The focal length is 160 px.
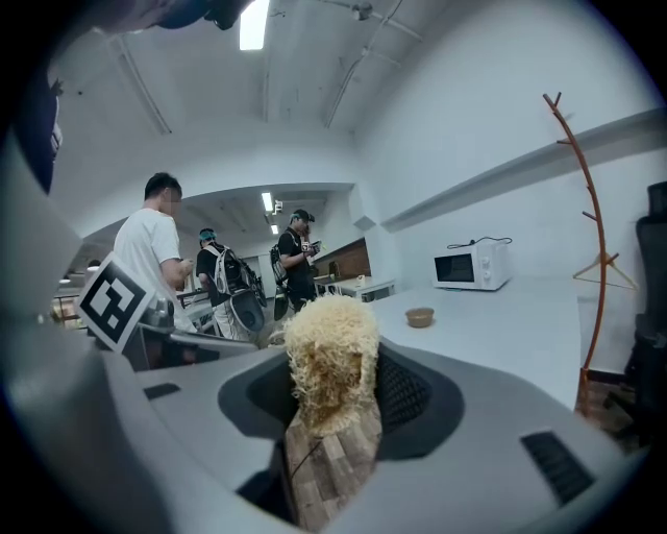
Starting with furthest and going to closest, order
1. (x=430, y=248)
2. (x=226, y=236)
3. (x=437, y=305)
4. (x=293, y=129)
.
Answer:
(x=226, y=236) > (x=293, y=129) > (x=430, y=248) > (x=437, y=305)

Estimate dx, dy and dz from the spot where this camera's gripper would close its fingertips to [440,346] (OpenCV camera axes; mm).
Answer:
(304, 181, 270)

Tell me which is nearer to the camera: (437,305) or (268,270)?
(437,305)

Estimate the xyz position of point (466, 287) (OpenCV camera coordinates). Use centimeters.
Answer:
(74.4, 12.5, 75.2)

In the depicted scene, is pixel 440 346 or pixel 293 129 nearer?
pixel 440 346

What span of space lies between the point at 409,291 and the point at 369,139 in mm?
2038

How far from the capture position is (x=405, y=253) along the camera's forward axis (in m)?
1.832

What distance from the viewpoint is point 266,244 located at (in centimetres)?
562.7

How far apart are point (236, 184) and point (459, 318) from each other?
227.3cm

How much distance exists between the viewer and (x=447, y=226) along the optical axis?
1.246 metres

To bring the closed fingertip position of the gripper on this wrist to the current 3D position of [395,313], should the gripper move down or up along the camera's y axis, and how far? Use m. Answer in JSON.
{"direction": "down", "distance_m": 0.182}

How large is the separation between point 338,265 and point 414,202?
8.774 ft

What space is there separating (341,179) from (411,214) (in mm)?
1036

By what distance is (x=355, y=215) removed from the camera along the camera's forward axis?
7.198ft

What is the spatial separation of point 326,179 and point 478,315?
207.4cm

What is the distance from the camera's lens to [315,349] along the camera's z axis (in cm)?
8.7

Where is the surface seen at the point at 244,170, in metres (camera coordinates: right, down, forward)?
(-1.122, -1.150, 1.566)

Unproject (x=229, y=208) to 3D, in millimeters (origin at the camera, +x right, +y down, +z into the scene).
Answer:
(-3312, -1777, 4136)

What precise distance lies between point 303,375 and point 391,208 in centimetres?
192.4

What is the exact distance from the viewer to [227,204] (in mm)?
3926

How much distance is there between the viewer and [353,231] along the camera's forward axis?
2.827 m

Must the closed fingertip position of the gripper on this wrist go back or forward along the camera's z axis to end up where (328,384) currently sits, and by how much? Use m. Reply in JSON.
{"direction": "back", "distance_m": 0.023}

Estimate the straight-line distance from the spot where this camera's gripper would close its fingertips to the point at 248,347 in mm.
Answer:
112

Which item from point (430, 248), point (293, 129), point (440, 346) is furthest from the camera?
point (293, 129)

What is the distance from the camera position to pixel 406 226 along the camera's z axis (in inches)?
68.28

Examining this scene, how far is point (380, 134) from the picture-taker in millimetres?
1556

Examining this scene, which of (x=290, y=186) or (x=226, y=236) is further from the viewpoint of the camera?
(x=226, y=236)
